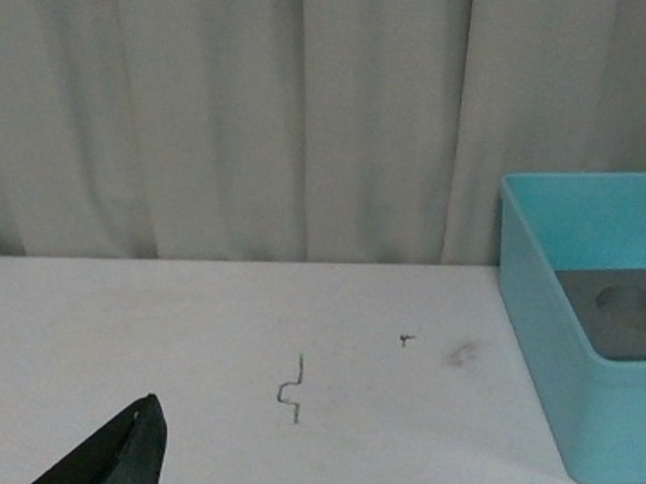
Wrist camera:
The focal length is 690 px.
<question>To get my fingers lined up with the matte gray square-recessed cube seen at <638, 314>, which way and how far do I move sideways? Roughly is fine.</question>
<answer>0.16 m to the right.</answer>
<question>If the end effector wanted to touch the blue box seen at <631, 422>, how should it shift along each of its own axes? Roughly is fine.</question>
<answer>0.14 m to the right, 0.19 m down, 0.20 m forward.</answer>
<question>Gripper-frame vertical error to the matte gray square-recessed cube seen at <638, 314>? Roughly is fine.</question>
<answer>0.18 m down.</answer>
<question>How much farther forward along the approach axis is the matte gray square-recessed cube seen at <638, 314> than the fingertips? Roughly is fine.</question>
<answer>0.28 m.</answer>
